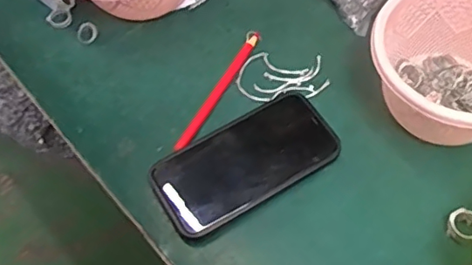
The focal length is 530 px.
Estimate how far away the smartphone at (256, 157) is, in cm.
46.5
